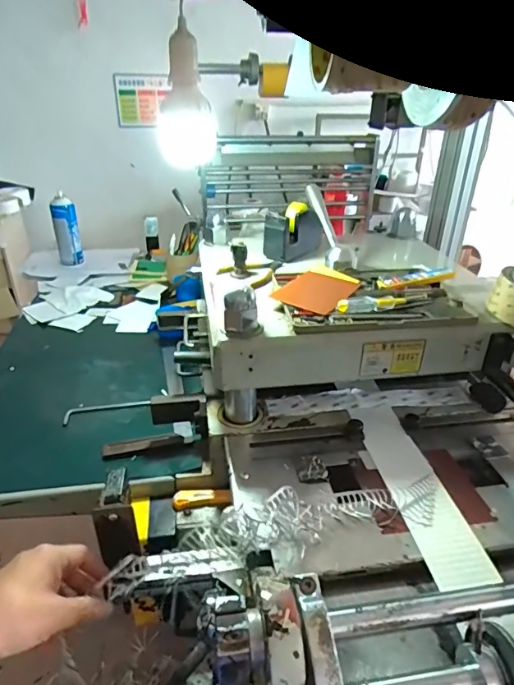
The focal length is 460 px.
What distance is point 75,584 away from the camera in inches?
18.22

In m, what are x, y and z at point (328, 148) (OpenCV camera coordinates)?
(0.179, -0.484, 1.138)

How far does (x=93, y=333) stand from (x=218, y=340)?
58.7 cm

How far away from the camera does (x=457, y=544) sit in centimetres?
47.3

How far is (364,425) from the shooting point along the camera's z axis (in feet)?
2.068

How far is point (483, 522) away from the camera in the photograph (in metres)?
0.496

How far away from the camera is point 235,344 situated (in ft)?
1.841

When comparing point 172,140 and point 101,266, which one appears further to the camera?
point 101,266

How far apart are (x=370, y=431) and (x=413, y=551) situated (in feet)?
0.597

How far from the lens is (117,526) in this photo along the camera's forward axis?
460mm

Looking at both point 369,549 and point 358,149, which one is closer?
point 369,549

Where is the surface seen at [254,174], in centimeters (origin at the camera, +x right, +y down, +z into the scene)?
(-0.5, -41.7, 113.2)

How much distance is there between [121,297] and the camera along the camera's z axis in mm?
1206

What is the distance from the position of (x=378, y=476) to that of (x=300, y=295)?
0.883 feet

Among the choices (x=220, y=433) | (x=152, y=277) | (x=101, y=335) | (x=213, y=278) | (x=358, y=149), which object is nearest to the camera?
(x=220, y=433)

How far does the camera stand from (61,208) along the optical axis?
132.3 centimetres

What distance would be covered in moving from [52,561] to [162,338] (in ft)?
2.092

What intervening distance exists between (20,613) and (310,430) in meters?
0.387

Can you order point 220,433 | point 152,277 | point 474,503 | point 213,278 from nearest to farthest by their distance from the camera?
point 474,503
point 220,433
point 213,278
point 152,277

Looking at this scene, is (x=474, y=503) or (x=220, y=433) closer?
(x=474, y=503)

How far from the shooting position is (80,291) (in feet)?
4.006

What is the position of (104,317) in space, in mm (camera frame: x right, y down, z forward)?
(-367, -60, 1099)

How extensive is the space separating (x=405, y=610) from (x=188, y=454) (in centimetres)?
39.1
